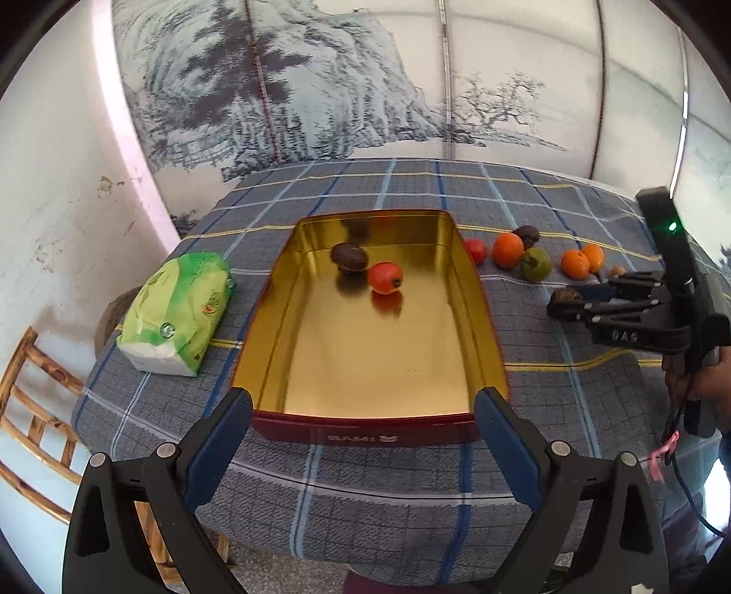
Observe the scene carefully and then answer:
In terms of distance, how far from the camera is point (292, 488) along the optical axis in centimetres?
15.8

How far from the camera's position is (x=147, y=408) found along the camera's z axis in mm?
202

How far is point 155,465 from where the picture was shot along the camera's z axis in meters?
0.053

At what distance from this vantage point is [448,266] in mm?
294

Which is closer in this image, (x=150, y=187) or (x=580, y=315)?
(x=580, y=315)

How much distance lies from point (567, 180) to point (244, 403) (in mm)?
769

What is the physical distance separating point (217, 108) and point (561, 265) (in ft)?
2.905

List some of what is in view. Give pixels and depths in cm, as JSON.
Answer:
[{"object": "small red-orange fruit", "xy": [385, 278], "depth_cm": 25.8}, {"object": "dark brown fruit", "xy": [349, 257], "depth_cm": 28.1}, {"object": "green packet", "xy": [177, 315], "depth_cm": 22.2}]

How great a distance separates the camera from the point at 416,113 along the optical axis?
61.2cm

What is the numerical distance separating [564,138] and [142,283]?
1.484 meters

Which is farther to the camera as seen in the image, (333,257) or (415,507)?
(333,257)

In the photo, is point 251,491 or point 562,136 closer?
point 251,491

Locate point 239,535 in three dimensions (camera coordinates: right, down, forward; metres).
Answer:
(-0.085, 0.155, 0.132)

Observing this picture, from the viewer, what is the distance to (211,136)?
2.063 feet

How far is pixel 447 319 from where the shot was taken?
0.813 ft

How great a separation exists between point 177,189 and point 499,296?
0.999 m

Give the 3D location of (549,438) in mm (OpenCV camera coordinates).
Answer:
(136, 94, 158)

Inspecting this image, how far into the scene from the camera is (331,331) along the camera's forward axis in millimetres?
250
